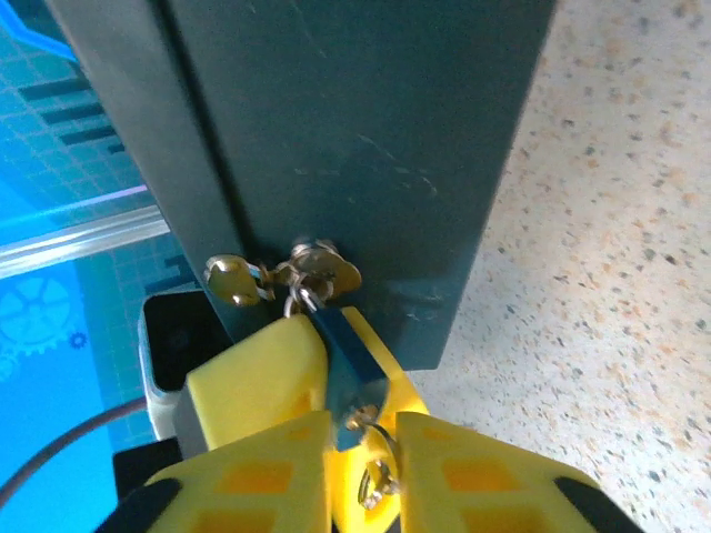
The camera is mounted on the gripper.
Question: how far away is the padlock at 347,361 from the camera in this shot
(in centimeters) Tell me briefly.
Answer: The distance from the camera to the padlock at 347,361 is 9.3 centimeters.

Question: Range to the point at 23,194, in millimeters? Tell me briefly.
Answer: Measured from the camera, the point at 23,194 is 663 millimeters away.

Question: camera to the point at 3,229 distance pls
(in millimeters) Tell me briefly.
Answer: From the viewpoint of this photo, the point at 3,229 is 716 millimeters away.

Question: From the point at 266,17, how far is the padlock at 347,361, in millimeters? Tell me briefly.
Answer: From the point at 266,17 to the padlock at 347,361 it is 65 millimeters.

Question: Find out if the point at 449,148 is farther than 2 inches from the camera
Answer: yes

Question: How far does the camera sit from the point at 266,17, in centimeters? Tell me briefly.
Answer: The camera is separated from the point at 266,17 by 6.6 centimeters.

